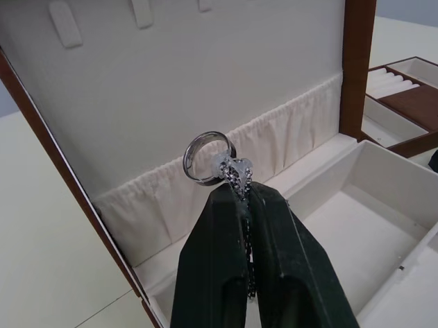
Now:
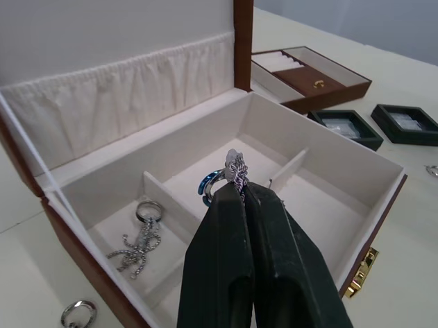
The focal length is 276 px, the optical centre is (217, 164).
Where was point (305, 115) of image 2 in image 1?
[426, 153]
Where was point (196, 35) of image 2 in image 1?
[299, 87]
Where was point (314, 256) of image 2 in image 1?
on the gripper
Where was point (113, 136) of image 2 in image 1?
hidden
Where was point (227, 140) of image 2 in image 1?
[330, 195]
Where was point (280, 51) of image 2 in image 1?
[383, 68]
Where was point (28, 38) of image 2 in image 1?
[130, 139]
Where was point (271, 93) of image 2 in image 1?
[379, 127]
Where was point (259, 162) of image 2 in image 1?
[373, 228]
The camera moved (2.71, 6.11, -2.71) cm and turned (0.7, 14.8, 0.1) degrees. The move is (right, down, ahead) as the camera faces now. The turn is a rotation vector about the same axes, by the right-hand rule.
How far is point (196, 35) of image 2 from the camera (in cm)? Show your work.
Same point in image 1: (299, 87)
Lens distortion: small
With the camera's turn undone = (299, 87) rotated by (-0.7, -14.8, -0.1) degrees = (225, 94)
Shift in y = 94 - 35 = 59 px
Pixels from centre = 94 - 164 = -70 px
Depth = (focal length × move down - pixels from centre × move ahead) / shift = (276 × 6.11 - (-70) × (-2.71)) / 59 = (1686.36 - 189.7) / 59 = 1496.66 / 59 = 25.4 cm
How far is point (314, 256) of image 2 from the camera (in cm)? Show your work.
Same point in image 1: it moves with the camera, so can't triangulate
Estimated depth ≈ 6.5 cm
